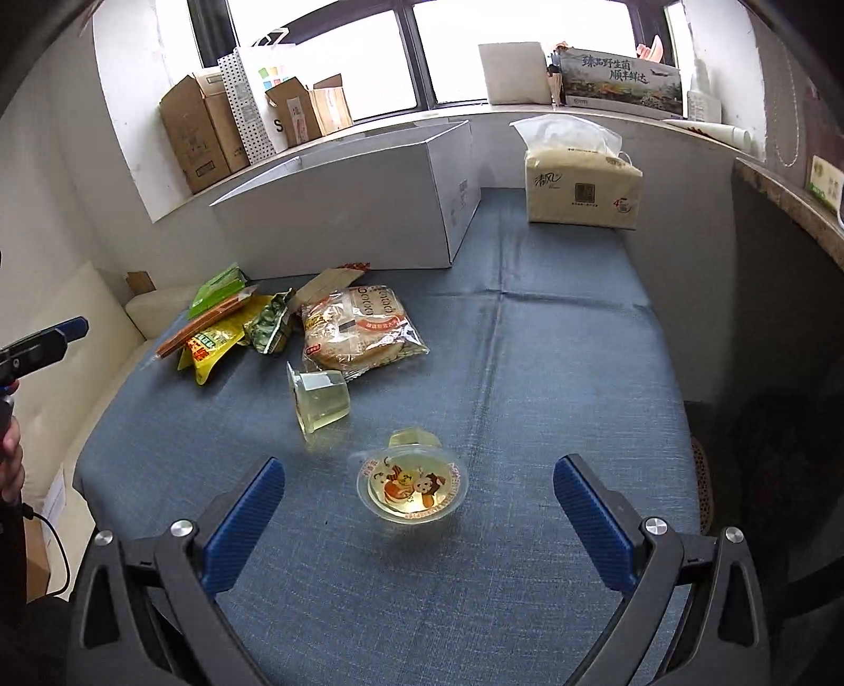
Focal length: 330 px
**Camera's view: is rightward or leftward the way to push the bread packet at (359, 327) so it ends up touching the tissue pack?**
rightward

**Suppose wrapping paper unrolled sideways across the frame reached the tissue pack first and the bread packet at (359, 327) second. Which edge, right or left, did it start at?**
right

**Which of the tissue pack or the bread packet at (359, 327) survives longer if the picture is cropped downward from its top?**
the bread packet

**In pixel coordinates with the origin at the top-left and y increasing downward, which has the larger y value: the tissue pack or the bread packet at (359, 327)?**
the bread packet

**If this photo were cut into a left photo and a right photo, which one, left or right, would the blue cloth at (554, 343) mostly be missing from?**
left

